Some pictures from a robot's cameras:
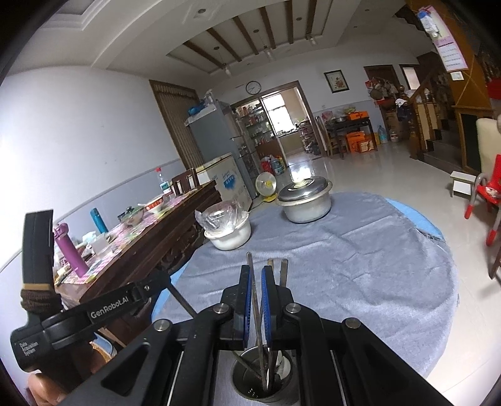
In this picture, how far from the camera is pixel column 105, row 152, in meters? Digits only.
1.35
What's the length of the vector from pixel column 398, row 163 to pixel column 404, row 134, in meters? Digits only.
1.91
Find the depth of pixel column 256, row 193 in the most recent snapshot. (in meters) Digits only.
3.32
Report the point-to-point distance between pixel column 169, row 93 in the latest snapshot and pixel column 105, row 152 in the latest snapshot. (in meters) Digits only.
1.91
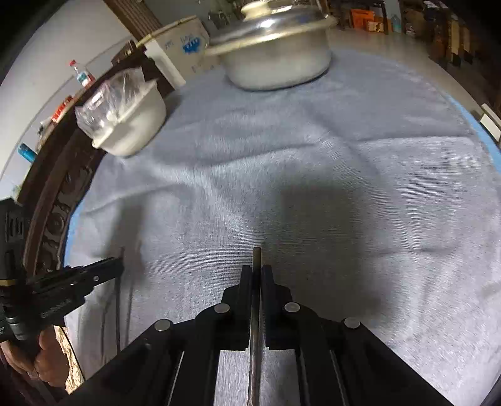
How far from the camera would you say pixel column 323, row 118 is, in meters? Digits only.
0.18
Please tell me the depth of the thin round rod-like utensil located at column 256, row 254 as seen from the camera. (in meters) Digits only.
0.13
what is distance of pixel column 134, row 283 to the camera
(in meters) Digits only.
0.18
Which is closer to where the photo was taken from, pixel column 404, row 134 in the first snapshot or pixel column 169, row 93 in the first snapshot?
pixel column 169, row 93 in the first snapshot
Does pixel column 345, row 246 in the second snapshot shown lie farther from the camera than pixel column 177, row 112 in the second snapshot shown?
no
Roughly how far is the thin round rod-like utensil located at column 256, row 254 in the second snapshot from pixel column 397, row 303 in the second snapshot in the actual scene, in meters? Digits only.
0.11
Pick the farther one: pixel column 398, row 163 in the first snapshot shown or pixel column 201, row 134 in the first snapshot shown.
pixel column 201, row 134 in the first snapshot shown
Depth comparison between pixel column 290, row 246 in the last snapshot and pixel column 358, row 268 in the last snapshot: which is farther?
pixel column 290, row 246 in the last snapshot
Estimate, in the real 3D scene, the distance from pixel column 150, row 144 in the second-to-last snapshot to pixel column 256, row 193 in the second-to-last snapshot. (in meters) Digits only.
1.91
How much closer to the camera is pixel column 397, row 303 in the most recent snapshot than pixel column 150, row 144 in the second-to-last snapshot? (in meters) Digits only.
1.92
